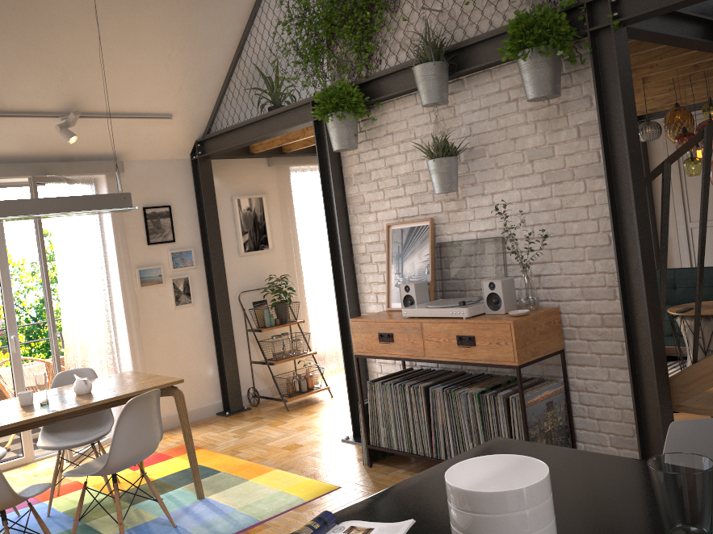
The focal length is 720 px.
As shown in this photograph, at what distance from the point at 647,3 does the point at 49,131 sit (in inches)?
171

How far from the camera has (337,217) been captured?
5107 mm

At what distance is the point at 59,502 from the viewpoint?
183 inches

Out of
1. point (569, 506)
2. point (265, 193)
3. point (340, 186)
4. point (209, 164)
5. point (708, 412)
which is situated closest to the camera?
point (569, 506)

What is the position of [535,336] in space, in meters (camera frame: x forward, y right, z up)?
(3.76, 0.94, -0.36)

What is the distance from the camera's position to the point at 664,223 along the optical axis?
3.64 m

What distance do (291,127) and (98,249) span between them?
1.96 meters

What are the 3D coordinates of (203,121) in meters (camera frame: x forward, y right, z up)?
(6.30, -1.35, 1.29)

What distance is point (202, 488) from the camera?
173 inches

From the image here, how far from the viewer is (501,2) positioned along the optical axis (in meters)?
3.96

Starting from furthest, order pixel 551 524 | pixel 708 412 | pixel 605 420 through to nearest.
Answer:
pixel 605 420
pixel 708 412
pixel 551 524

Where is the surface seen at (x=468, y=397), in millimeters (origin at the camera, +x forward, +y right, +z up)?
(3941, 613, -711)

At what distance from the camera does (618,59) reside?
11.2ft

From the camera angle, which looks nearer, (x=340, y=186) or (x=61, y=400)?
(x=61, y=400)

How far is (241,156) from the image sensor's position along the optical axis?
673 centimetres

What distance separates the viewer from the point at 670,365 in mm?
6303

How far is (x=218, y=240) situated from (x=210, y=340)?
93cm

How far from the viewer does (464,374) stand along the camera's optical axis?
14.5 ft

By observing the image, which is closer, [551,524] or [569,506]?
[551,524]

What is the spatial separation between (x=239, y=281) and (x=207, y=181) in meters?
1.02

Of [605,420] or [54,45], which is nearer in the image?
[605,420]

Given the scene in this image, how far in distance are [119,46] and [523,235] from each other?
10.8 ft

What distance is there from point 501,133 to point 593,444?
1790 mm
